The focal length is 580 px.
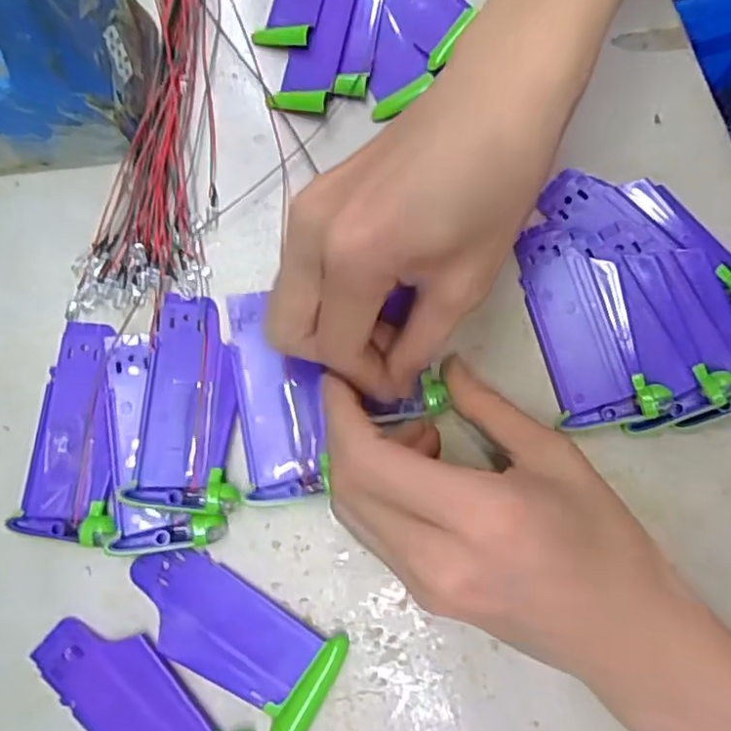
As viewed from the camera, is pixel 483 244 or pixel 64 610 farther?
pixel 64 610

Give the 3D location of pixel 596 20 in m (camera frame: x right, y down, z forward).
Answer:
(0.072, -0.108, 0.182)

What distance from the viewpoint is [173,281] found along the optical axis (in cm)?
25.5

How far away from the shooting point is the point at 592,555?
185 mm

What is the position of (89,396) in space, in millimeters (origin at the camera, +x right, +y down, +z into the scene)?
(-116, 13, 246)

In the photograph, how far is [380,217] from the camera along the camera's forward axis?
17.1 centimetres

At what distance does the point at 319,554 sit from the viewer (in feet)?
0.776

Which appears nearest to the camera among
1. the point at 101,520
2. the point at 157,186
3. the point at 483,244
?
the point at 483,244

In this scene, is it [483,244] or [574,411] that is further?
[574,411]

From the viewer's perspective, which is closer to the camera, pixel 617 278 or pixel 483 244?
pixel 483 244

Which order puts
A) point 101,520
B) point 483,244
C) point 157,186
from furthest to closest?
point 157,186 → point 101,520 → point 483,244

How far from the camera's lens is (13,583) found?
0.779ft

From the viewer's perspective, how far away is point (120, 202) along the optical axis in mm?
263

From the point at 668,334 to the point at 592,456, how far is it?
5.8 centimetres

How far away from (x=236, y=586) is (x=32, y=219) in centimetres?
18.8

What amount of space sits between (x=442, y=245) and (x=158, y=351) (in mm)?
132

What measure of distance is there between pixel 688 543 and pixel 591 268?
4.66 inches

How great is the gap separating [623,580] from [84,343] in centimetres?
22.9

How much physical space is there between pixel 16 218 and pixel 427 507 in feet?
0.747

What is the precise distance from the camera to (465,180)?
0.178 metres

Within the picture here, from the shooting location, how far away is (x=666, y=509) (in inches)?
9.39

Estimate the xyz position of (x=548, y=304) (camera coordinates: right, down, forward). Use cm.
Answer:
(7.9, -2.6, 25.1)

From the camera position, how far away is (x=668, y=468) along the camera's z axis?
24.1 centimetres
